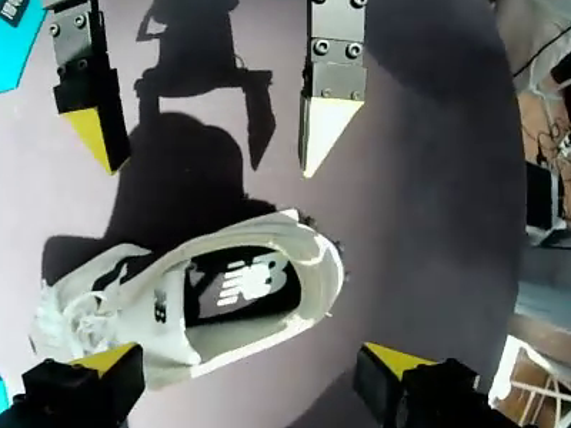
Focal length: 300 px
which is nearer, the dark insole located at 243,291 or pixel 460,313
In this photo, of the dark insole located at 243,291 and pixel 460,313, the one closer to the camera is the dark insole located at 243,291.

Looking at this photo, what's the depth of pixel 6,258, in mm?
Pixel 6,258 appears at a camera distance of 243 mm.

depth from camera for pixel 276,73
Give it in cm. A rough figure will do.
Looking through the camera, pixel 276,73 is about 27 cm away.

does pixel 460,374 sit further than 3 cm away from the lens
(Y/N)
Y

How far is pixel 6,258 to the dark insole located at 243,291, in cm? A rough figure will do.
The segment joining pixel 6,258 and the dark insole located at 243,291 has a length of 30 cm.

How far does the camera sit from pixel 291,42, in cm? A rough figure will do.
Pixel 291,42 has a depth from the camera of 27 cm.

